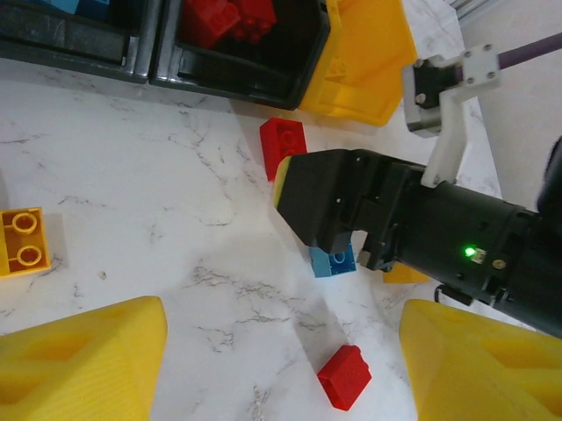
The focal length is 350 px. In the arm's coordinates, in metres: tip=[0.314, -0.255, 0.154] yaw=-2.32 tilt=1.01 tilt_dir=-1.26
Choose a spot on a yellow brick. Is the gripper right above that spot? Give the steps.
Yellow brick: pixel (22, 241)
Spot straight below the gripper: (137, 315)
Gap right in the picture ≈ -0.063 m
Gap up in the picture ≈ 0.033 m
Picture right, in the arm's axes = (cos(yaw), sin(yaw)) = (cos(-2.32), sin(-2.32)) = (-0.681, -0.732)
Picture up, in the arm's axes = (-sin(yaw), cos(yaw)) = (0.732, -0.681)
Move = gap right × picture right + gap up × picture up = -0.063 × (-0.681, -0.732) + 0.033 × (0.732, -0.681) = (0.067, 0.024) m
New position = tip + move = (0.314, -0.255) + (0.067, 0.024) = (0.381, -0.231) m
Distance to move = √(0.067² + 0.024²) = 0.071 m
Lined up (within 0.02 m)? 0.071 ≥ 0.02, so no
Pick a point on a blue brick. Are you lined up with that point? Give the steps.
Blue brick: pixel (333, 261)
Spot straight below the gripper: (137, 315)
Gap right in the picture ≈ 0.143 m
Gap up in the picture ≈ 0.044 m
Picture right, in the arm's axes = (cos(yaw), sin(yaw)) = (cos(-2.32), sin(-2.32)) = (-0.681, -0.732)
Picture up, in the arm's axes = (-sin(yaw), cos(yaw)) = (0.732, -0.681)
Move = gap right × picture right + gap up × picture up = 0.143 × (-0.681, -0.732) + 0.044 × (0.732, -0.681) = (-0.065, -0.135) m
New position = tip + move = (0.314, -0.255) + (-0.065, -0.135) = (0.249, -0.390) m
Distance to move = √((-0.065)² + (-0.135)²) = 0.150 m
Lined up (within 0.02 m)? 0.150 ≥ 0.02, so no
